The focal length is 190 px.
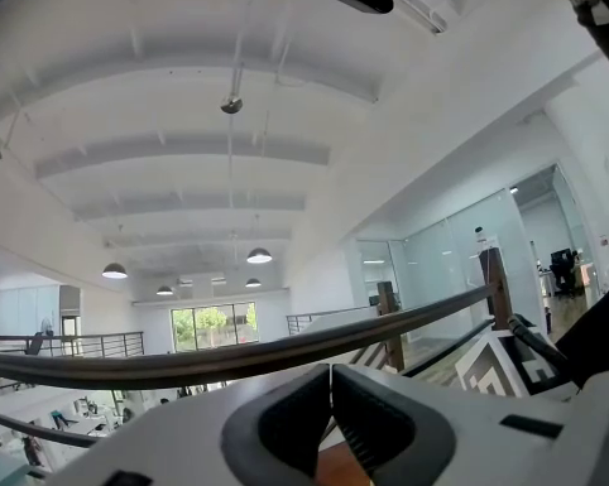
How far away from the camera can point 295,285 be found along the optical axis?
5451mm

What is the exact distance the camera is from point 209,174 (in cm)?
333.7

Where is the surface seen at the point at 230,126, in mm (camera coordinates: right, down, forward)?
(-812, -1271, 1927)

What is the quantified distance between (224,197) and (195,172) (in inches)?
35.94

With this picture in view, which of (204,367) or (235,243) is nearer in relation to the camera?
(204,367)

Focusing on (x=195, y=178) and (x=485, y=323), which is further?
(x=195, y=178)

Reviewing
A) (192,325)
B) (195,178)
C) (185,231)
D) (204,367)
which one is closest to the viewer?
(204,367)

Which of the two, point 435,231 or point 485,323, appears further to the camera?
point 435,231

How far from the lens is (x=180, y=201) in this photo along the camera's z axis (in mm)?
3732

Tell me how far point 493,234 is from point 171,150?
5241mm

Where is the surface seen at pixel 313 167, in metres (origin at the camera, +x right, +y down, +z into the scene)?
(0.163, -1.471, 3.638)

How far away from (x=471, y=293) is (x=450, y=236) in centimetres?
295.1

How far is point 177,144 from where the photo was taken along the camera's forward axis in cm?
266.3

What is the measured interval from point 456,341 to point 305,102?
121.08 inches

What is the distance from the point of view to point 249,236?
516.9 cm

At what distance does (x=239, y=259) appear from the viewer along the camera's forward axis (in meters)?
5.819

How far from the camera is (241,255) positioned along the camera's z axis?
574.1 cm

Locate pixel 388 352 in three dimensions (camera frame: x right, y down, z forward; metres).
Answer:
(1.049, 1.379, 2.001)

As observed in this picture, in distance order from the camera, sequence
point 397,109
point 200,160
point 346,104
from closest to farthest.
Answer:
point 397,109 < point 346,104 < point 200,160

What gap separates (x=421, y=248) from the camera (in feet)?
12.036

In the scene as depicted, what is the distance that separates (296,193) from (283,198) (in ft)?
1.040

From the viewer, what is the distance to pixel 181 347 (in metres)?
4.916

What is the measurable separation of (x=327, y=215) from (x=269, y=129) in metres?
1.758
